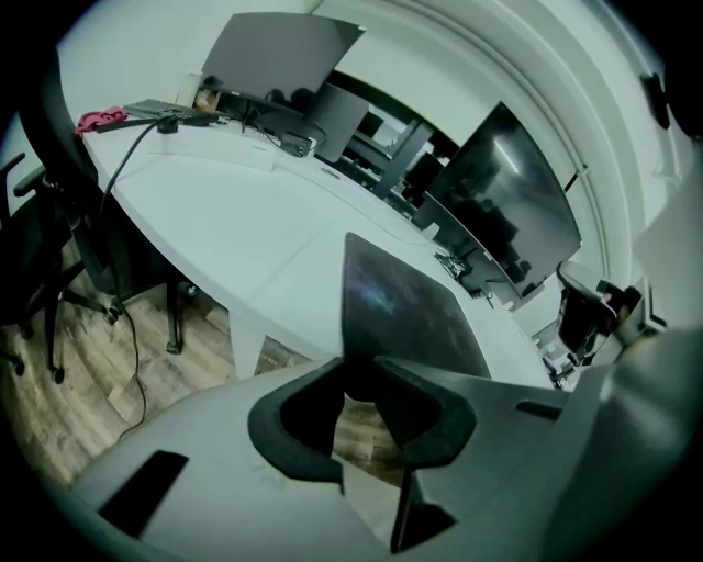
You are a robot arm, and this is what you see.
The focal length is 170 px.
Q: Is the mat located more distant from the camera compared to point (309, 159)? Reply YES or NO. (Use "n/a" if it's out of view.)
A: NO
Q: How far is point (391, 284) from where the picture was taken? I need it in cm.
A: 19.8 cm.
